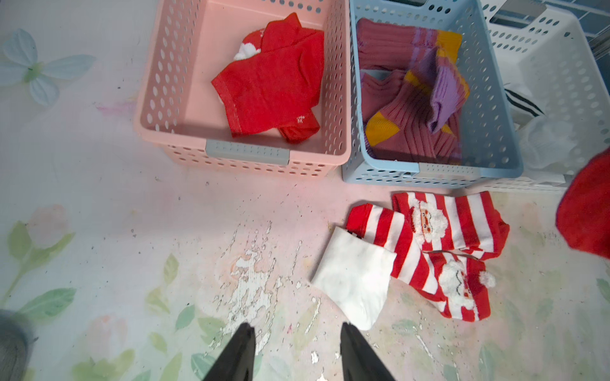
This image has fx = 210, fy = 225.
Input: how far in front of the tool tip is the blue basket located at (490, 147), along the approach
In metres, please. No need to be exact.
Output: About 0.23 m
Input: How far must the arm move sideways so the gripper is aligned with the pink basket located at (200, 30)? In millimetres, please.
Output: 148 mm left
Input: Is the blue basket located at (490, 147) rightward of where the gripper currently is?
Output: Yes
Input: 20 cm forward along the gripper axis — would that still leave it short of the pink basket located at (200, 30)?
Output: Yes
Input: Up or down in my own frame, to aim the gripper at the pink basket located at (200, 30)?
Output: Up
